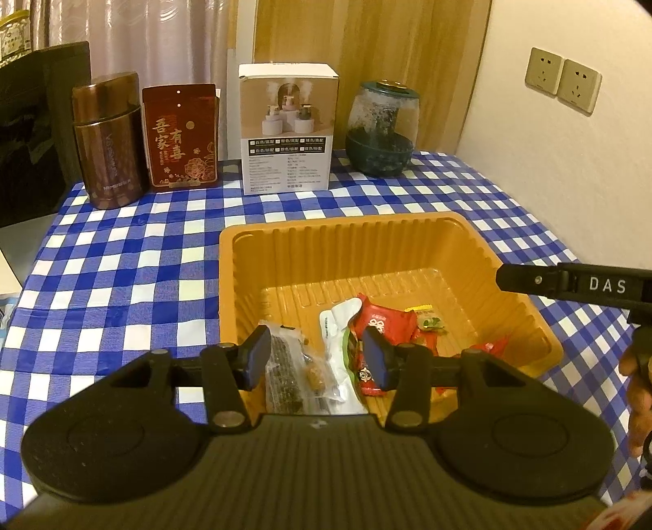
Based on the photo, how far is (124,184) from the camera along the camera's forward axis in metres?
0.375

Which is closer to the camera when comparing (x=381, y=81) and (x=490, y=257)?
(x=490, y=257)

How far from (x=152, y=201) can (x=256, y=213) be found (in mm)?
168

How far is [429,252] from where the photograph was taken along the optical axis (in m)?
0.346

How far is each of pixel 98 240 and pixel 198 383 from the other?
358 millimetres

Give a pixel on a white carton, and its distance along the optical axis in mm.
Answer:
(287, 129), 392 mm

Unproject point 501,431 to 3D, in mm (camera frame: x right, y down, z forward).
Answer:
(39, 37, 49)

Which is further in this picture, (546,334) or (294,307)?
(294,307)

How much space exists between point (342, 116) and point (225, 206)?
293mm

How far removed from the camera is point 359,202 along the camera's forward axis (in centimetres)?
45.9

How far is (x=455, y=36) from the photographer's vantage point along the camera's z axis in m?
0.478

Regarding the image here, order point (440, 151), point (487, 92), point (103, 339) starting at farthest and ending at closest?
point (440, 151) > point (487, 92) > point (103, 339)

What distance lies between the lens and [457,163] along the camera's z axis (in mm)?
651

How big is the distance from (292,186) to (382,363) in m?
0.390

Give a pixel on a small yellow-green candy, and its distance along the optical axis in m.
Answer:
(432, 320), 0.278 m

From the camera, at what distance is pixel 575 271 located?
124 millimetres

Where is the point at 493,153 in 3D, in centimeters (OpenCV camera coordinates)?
(40.3, -23.9, 58.8)

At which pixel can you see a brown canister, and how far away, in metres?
(108, 143), 0.327 metres

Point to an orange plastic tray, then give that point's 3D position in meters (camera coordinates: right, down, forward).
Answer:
(253,261), at (-0.064, 0.004, 0.294)

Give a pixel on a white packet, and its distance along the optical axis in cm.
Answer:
[336, 326], 26.5 cm

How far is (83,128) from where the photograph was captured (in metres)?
0.297

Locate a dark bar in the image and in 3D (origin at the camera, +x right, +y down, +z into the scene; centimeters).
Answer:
(285, 373), at (-2.4, 8.5, 21.1)

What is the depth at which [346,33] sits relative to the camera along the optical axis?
17.11 inches
